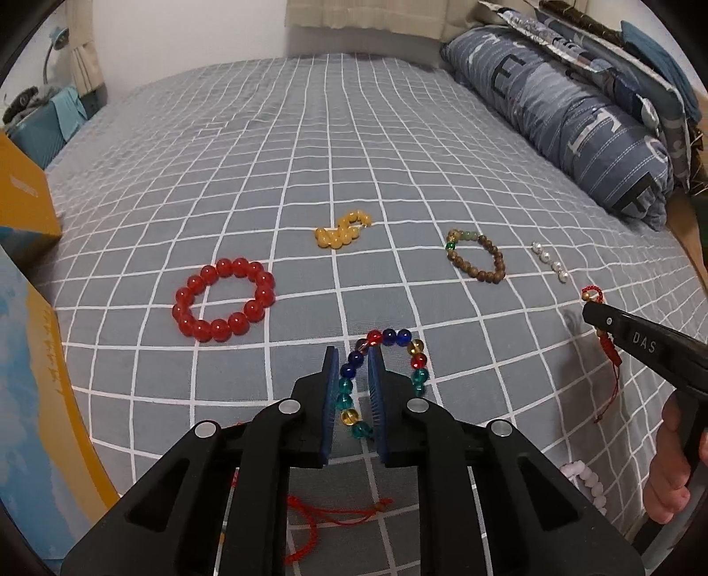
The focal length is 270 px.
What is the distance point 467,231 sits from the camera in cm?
24.0

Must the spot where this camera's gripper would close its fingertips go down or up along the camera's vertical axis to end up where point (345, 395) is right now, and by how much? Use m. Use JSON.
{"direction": "down", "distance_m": 0.025}

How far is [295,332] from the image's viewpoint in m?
0.170

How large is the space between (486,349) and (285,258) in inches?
6.53

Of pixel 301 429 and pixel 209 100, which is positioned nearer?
pixel 301 429

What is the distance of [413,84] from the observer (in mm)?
632

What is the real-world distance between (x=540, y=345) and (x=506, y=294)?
5.3 cm

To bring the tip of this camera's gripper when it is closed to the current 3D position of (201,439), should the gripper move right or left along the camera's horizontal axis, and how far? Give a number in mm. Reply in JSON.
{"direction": "left", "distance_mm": 40}

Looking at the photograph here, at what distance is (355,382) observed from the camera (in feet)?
0.508

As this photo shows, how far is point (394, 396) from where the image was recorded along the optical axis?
0.082 m

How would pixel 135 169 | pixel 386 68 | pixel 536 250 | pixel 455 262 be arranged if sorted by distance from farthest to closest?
pixel 386 68, pixel 135 169, pixel 536 250, pixel 455 262

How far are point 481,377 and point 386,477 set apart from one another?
89 millimetres

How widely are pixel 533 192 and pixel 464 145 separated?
161 millimetres

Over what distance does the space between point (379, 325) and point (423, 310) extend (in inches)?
1.37

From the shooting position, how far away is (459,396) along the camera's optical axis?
0.500ft

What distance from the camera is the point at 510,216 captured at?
27.8 cm

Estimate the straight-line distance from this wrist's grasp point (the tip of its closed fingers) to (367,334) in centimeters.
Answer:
4.2

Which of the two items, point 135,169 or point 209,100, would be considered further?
point 209,100

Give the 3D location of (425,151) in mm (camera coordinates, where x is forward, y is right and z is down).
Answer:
(374, 115, -216)

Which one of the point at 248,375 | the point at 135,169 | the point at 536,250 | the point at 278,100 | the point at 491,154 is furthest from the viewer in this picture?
the point at 278,100

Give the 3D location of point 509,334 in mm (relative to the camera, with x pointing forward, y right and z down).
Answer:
(181, 120, 33)

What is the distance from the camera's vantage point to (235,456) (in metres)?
0.061

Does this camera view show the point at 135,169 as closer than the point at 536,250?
No

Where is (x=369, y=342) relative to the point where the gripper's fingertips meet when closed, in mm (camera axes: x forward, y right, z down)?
(36, 11, -3)

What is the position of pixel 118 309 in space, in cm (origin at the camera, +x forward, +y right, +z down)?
(16.3, -19.2, 1.5)

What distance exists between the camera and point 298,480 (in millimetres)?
118

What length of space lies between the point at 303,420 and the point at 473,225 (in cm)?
25.5
